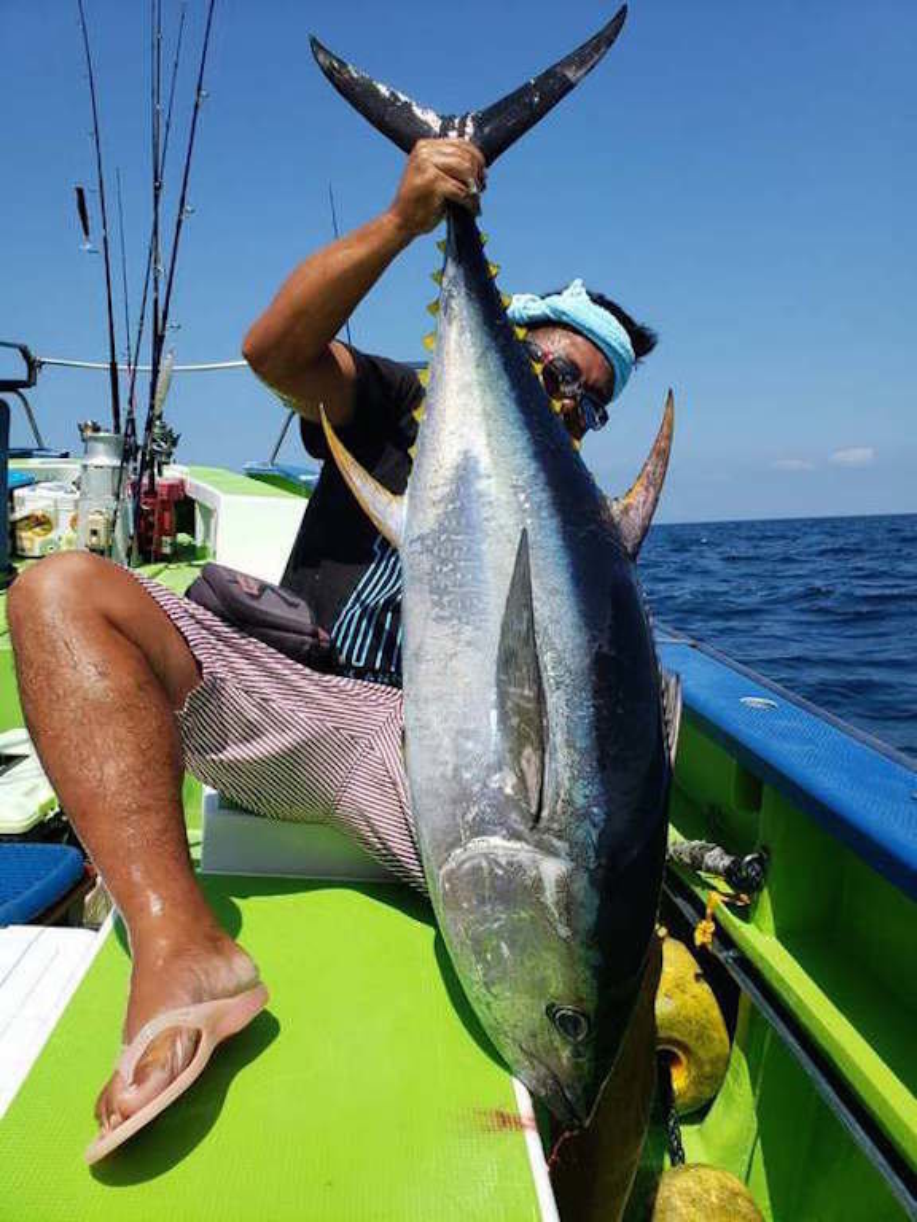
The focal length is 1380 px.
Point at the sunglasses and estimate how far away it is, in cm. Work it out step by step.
Location: (569, 385)
Endpoints: (527, 339), (605, 424)
Size in pixels = √((605 - 527)² + (424 - 339)²) = 115 px
True size ≈ 15.5 cm
Depth = focal length × true size / size in pixels = 1380 × 15.5 / 115 = 186.0 cm
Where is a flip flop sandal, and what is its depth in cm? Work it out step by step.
Location: (210, 1038)
Endpoints: (86, 1160), (257, 985)
Size in pixels = √((257 - 86)² + (1160 - 985)²) = 245 px
True size ≈ 23.2 cm
Depth = focal length × true size / size in pixels = 1380 × 23.2 / 245 = 130.7 cm
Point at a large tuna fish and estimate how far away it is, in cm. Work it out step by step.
Location: (521, 662)
Endpoints: (465, 121), (577, 1124)
Size in pixels = √((577 - 465)² + (1124 - 121)²) = 1009 px
True size ≈ 99.2 cm
Depth = focal length × true size / size in pixels = 1380 × 99.2 / 1009 = 135.7 cm
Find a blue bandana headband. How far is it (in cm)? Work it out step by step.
Location: (580, 322)
Endpoints: (516, 293), (636, 358)
Size in pixels = √((636 - 516)² + (358 - 293)²) = 136 px
True size ≈ 18.5 cm
Depth = focal length × true size / size in pixels = 1380 × 18.5 / 136 = 187.7 cm
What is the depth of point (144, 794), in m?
1.428
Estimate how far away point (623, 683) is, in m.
1.366
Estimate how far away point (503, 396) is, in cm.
150.1
